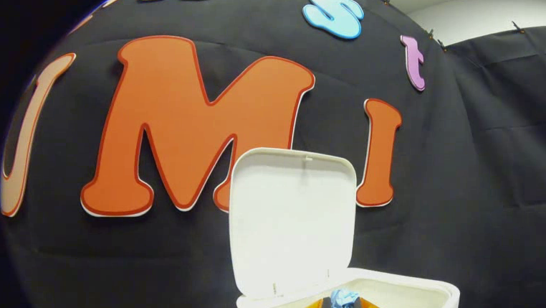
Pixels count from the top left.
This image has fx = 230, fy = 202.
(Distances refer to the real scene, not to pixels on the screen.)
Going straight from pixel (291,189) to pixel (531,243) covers 96.0 centimetres.
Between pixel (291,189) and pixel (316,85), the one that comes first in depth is pixel (291,189).
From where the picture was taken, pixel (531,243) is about 36.8 centimetres away.
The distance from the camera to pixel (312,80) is 43.3 centimetres.
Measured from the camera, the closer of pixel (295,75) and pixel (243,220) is pixel (243,220).
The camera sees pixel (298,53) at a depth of 42.9 centimetres.
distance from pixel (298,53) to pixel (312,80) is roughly 7.5 centimetres
